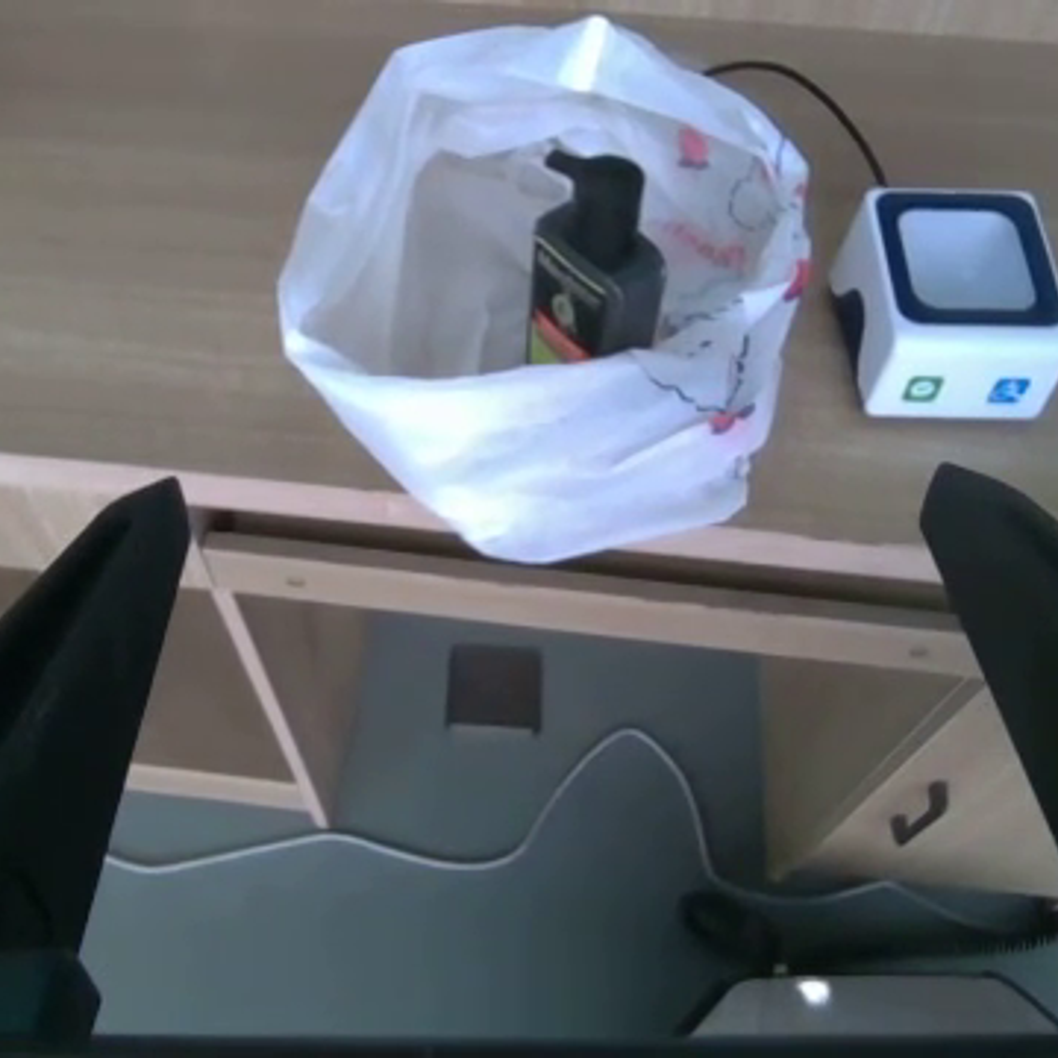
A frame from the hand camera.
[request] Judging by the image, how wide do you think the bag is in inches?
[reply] 10.3 inches
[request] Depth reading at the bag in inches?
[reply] 16.6 inches
